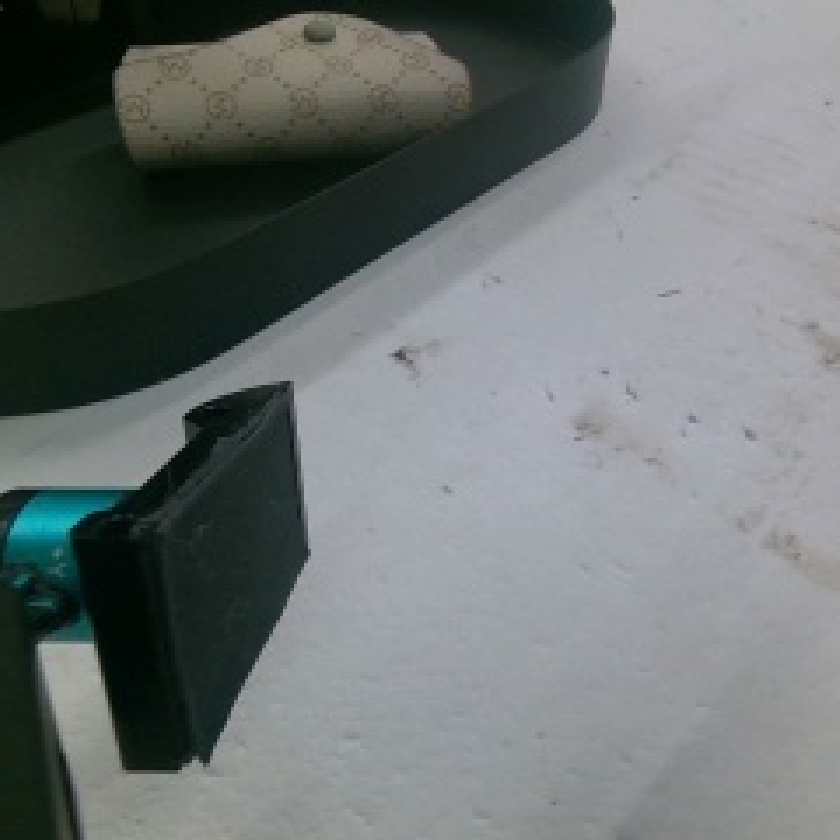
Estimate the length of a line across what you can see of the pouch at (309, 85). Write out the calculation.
True size ≈ 10.5 cm
Opposite edges: (117, 98), (466, 75)
Apparent size = √((466 − 117)² + (98 − 75)²) = 350 px
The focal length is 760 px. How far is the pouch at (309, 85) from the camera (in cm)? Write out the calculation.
Distance = focal length × true size ÷ apparent size = 760 × 10.5 ÷ 350 = 22.8 cm
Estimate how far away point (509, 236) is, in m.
0.239
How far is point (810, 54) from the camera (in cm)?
37.0
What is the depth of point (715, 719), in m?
0.137
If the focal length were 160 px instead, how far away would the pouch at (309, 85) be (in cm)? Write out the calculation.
Distance = focal length × true size ÷ apparent size = 160 × 10.5 ÷ 350 = 4.8 cm
